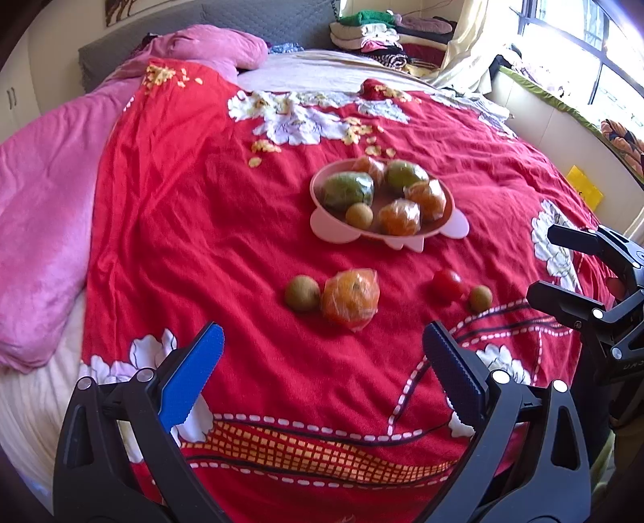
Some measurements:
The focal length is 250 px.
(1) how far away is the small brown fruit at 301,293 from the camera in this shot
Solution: It's about 174 mm away.
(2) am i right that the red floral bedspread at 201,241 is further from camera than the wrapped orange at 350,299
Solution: Yes.
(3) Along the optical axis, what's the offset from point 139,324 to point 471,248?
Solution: Estimated 58 mm.
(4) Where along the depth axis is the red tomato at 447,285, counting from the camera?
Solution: Its depth is about 186 mm.
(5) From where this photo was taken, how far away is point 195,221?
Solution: It's about 233 mm away.
